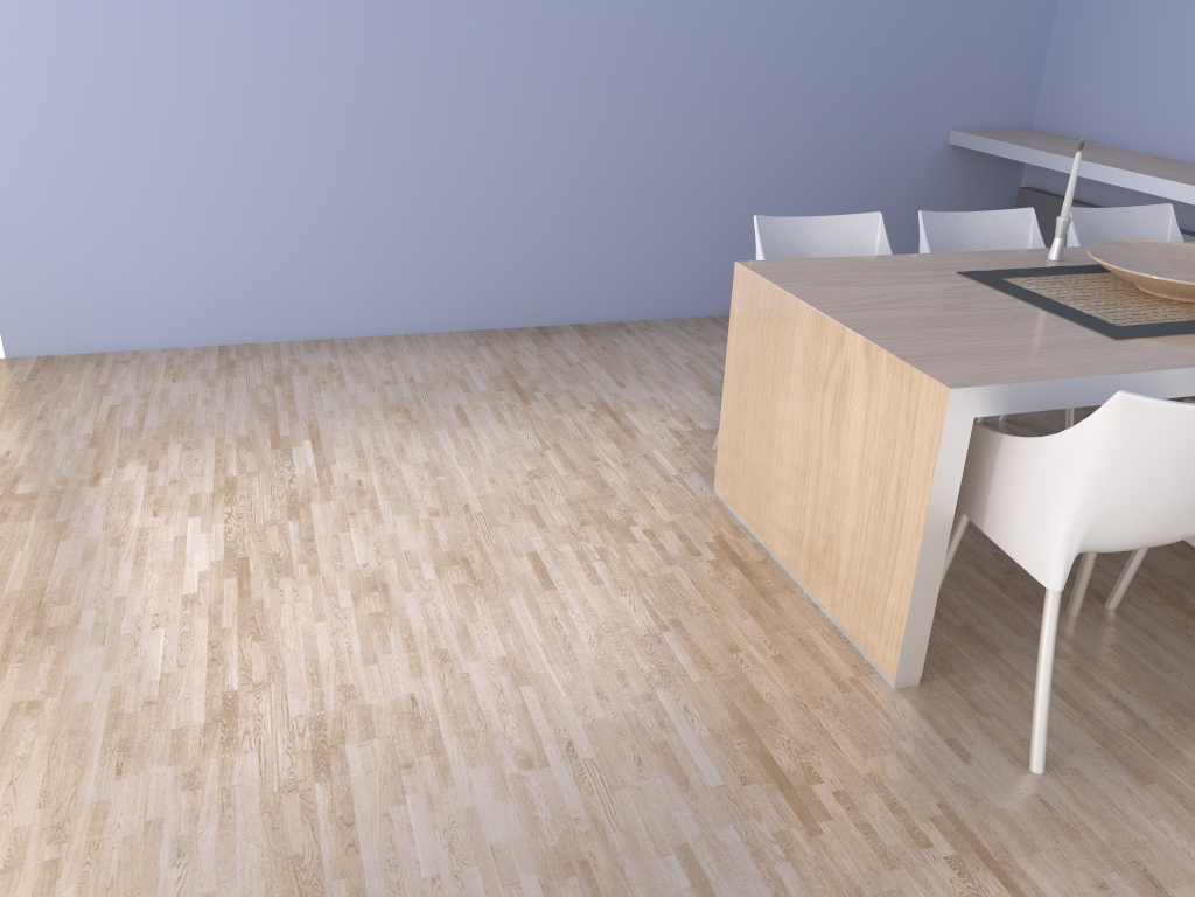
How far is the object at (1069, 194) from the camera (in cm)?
298.0
